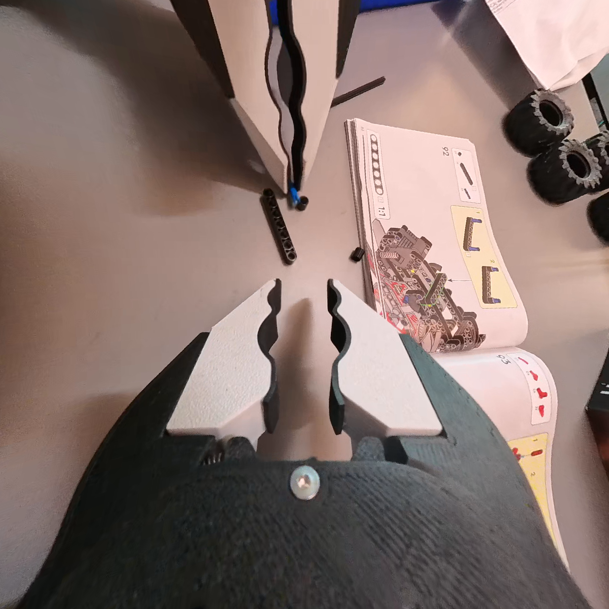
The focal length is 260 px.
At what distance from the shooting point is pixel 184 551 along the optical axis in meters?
0.041

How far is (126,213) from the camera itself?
0.529ft

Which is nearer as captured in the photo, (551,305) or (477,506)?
(477,506)

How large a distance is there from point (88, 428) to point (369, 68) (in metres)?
0.345

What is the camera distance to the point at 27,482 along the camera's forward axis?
0.413 feet

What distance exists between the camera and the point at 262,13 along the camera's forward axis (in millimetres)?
115

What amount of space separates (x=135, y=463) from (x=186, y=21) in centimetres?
16.4

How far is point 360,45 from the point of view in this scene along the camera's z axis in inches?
9.32

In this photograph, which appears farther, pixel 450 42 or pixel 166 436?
pixel 450 42

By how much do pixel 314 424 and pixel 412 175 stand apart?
8.40 inches

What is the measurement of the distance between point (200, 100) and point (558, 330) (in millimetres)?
348

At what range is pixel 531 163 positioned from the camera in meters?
0.260

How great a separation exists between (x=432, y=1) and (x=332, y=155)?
0.797 feet

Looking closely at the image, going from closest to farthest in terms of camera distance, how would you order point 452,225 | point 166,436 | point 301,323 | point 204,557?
point 204,557
point 166,436
point 301,323
point 452,225

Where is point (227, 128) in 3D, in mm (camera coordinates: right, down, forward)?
(-57, -131, 189)

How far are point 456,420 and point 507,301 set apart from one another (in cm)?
18.7

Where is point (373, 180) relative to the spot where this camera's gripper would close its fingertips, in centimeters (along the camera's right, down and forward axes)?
(5.6, -8.6, 5.4)

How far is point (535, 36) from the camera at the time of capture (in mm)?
246

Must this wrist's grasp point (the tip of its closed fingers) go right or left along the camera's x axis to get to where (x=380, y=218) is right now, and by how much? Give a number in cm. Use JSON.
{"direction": "right", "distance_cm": 5.9}

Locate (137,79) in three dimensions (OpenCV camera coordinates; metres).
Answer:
(-0.117, -0.158, 0.180)

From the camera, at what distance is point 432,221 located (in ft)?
0.700

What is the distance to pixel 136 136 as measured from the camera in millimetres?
172

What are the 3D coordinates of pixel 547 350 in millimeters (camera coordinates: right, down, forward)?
(207, 39, 218)

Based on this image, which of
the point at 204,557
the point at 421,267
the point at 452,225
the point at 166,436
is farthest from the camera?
the point at 452,225

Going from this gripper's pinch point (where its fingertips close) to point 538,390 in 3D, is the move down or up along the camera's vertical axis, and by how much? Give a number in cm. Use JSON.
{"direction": "down", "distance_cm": 7.5}

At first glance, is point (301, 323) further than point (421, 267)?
No

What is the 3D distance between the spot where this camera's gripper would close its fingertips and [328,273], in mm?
39
